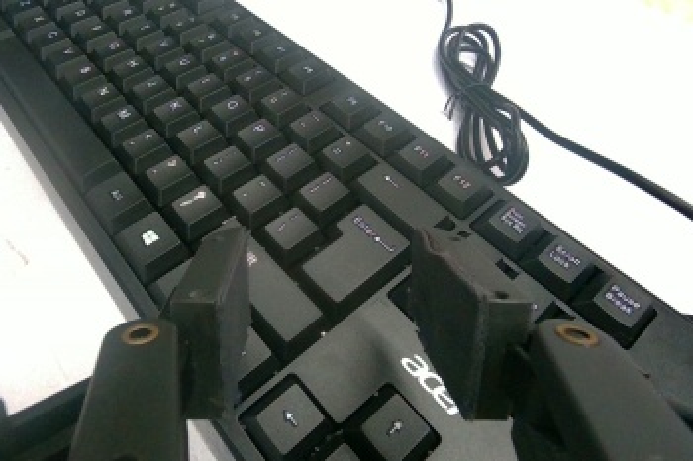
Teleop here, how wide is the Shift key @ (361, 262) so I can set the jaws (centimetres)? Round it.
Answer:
approximately 2 cm
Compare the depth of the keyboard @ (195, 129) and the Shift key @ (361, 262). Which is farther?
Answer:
the keyboard
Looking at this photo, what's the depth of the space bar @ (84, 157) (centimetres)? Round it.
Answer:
approximately 16 cm
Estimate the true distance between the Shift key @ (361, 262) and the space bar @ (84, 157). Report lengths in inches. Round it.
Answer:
approximately 4 in
